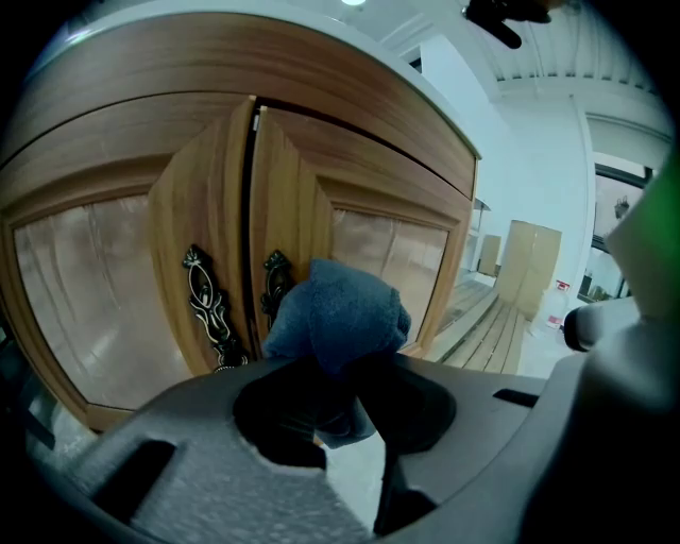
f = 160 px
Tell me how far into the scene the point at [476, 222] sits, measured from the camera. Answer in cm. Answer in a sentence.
The point at [476, 222] lies at roughly 144 centimetres from the camera.
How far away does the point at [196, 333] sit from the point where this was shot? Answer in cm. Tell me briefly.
The scene depth at the point at [196, 333] is 7 centimetres.
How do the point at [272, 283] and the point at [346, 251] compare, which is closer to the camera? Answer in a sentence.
Of the point at [272, 283] and the point at [346, 251], the shallower in depth is the point at [272, 283].
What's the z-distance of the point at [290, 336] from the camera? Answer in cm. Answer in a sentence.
The distance between the lens and the point at [290, 336] is 8 centimetres.
